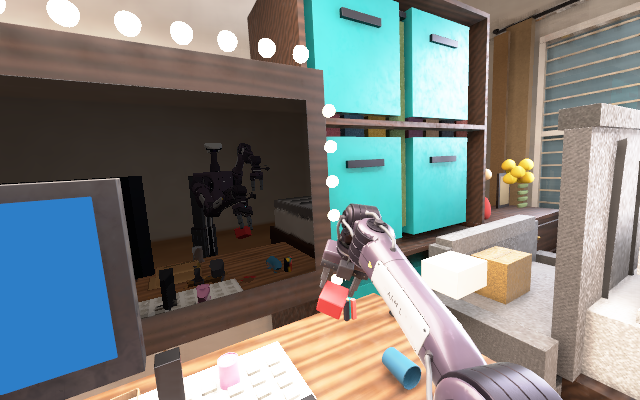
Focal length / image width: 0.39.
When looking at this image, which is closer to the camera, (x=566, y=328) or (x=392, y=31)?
(x=566, y=328)

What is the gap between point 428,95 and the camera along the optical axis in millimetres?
1641

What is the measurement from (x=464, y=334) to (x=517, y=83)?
3308mm

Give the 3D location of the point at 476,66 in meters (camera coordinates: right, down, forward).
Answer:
(1.101, -0.939, 1.883)

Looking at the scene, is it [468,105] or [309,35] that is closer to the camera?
[309,35]

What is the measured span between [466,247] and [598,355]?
66.2 centimetres

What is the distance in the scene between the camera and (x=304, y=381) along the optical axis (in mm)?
706

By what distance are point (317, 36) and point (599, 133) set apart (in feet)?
3.948

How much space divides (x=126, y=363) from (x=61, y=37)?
2.715ft

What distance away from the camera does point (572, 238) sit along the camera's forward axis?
3.460 feet

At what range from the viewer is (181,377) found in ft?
1.942

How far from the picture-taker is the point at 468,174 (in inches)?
79.47

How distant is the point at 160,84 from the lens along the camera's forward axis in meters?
0.823

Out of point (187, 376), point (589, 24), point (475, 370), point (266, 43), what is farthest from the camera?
point (589, 24)

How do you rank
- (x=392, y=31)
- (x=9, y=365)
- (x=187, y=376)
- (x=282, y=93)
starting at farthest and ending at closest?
(x=392, y=31), (x=282, y=93), (x=187, y=376), (x=9, y=365)

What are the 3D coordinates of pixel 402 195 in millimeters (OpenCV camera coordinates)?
(515, -28, 1673)

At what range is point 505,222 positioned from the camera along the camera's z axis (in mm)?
1863

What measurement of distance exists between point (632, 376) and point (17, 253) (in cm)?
187.5

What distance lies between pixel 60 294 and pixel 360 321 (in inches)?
33.55

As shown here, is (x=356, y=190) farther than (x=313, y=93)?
Yes

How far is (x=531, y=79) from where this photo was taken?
8.691ft

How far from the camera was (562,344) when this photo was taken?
1.121 meters

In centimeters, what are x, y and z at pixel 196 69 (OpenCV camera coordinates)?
(-40.0, -42.3, 86.8)
